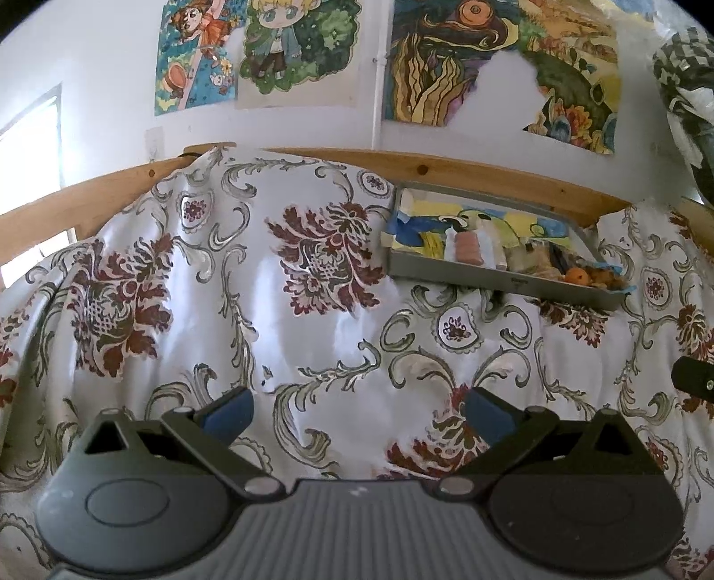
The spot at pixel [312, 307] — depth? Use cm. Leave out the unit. 35.0
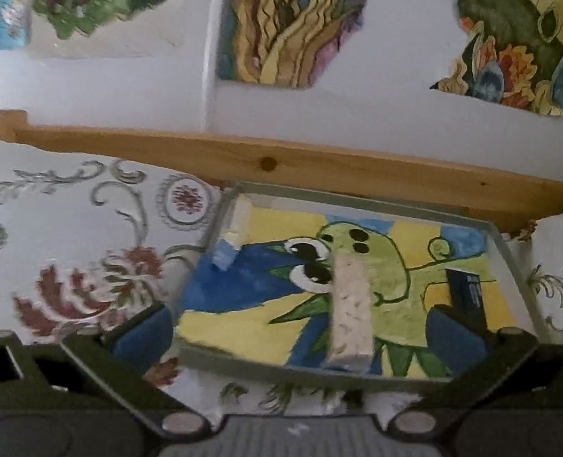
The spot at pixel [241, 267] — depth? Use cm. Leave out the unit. 41.8
